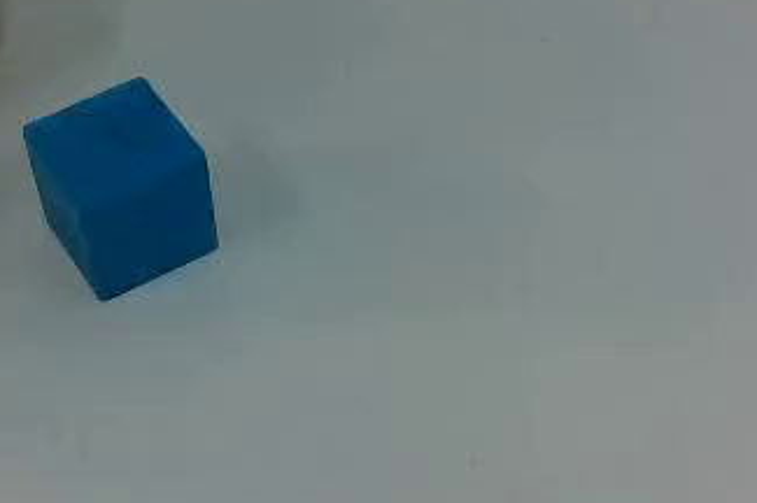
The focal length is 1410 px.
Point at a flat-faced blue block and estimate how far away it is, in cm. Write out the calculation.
Location: (117, 161)
Edge pixels: (86, 101), (164, 271)
Span in pixels = sqrt((164 - 86)**2 + (271 - 101)**2) = 187 px
Real span ~ 6.7 cm
Distance from the camera = focal length * real span / span in pixels = 1410 * 6.7 / 187 = 50.5 cm
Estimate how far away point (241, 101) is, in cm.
58.2
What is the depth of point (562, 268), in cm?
51.4
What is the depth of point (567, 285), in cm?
50.9
